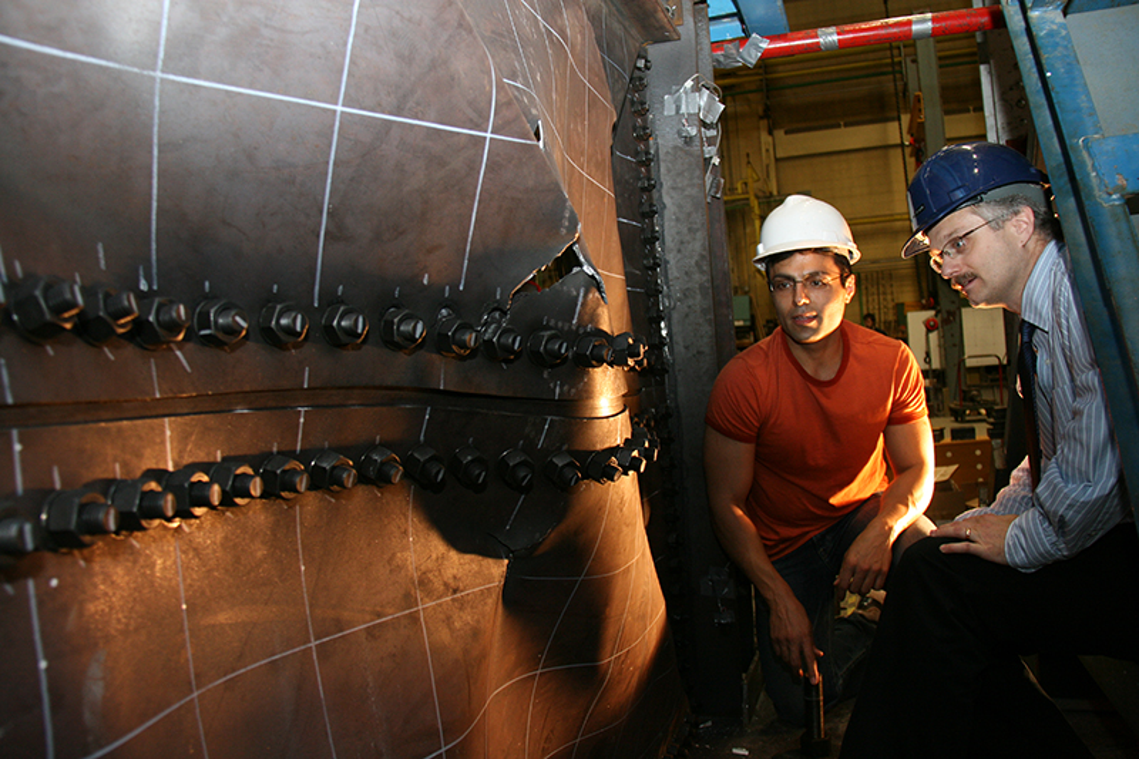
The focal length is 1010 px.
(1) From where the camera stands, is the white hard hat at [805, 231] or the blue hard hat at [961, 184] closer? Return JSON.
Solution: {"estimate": "blue hard hat"}
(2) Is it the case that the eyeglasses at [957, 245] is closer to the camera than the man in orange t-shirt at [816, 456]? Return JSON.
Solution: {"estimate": true}
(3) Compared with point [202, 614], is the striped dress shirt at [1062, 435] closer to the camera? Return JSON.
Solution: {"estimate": false}
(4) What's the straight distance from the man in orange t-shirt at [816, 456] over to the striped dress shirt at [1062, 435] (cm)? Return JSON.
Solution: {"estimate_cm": 76.0}
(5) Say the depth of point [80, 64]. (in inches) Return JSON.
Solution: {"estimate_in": 46.3}
